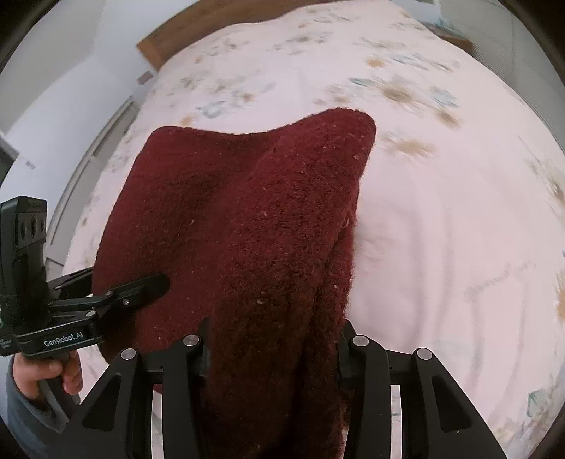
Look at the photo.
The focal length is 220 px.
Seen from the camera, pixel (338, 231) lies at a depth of 9.6 cm.
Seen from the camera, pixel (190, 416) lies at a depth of 3.9 cm.
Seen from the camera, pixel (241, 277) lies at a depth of 8.4 cm.
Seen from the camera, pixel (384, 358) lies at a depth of 6.1 cm.
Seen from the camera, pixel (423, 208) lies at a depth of 21.6 cm.
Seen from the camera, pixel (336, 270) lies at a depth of 8.9 cm.
